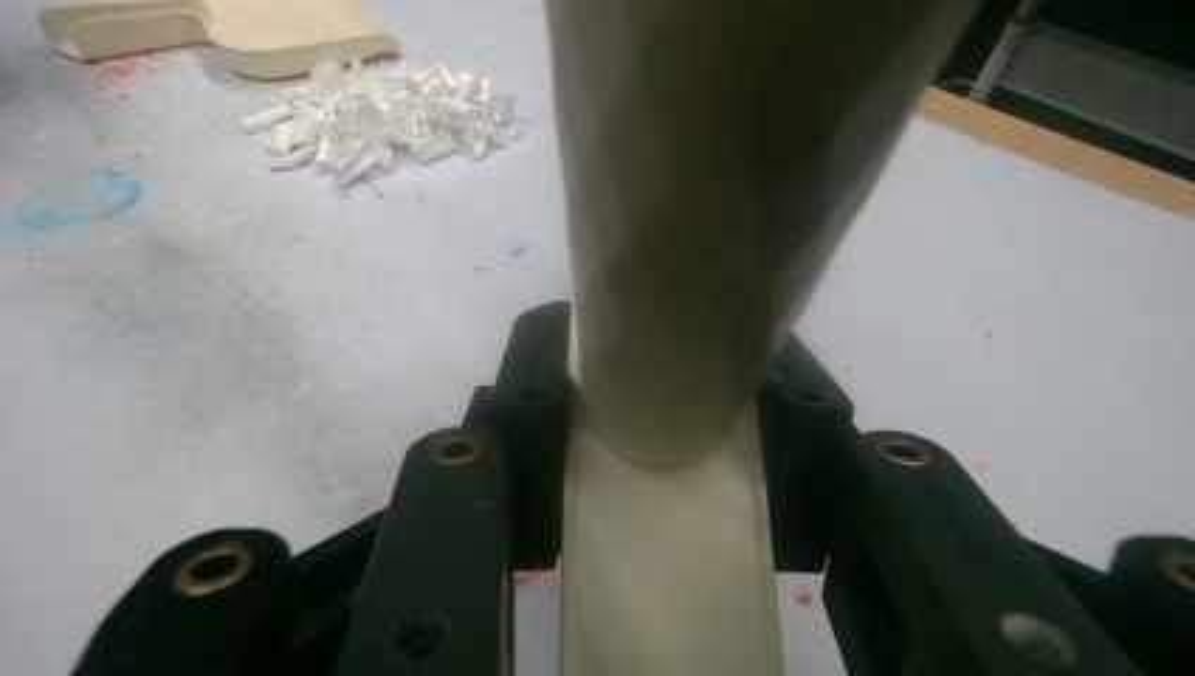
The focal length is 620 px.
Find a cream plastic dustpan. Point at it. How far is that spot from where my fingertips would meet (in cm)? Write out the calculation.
Where the fingertips would meet: at (645, 373), depth ≈ 11.2 cm
Cream plastic dustpan: at (263, 46), depth ≈ 39.0 cm
Ahead = object depth - fingertip depth = 39.0 - 11.2 = 27.8 cm
Right of the fingertips ≈ -22.2 cm
Down from the fingertips ≈ -19.3 cm
Total distance = √(ahead² + right² + down²) = √(27.8² + (-22.2)² + (-19.3)²) = 40.5 cm
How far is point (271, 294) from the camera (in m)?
0.252
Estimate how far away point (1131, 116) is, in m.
1.349
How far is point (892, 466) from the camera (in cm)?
6.9
